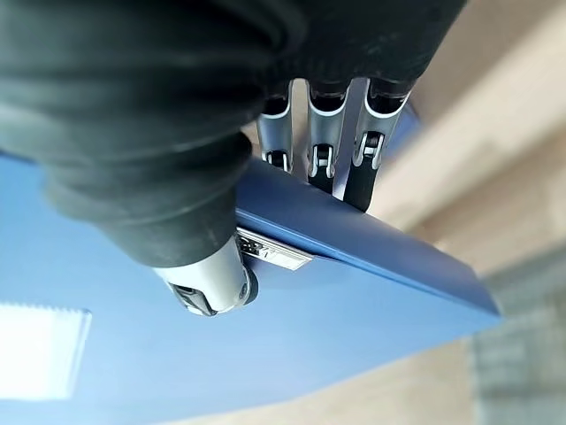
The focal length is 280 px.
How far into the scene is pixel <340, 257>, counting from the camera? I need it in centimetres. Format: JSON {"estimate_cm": 10.0}
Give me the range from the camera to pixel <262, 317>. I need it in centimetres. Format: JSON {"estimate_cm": 13.4}
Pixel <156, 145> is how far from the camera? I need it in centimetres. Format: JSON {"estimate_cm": 7.3}
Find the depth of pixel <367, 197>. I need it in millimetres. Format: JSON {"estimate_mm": 146}
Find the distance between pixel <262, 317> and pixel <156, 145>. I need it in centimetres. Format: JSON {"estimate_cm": 9.2}
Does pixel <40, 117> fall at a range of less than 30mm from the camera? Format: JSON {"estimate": false}
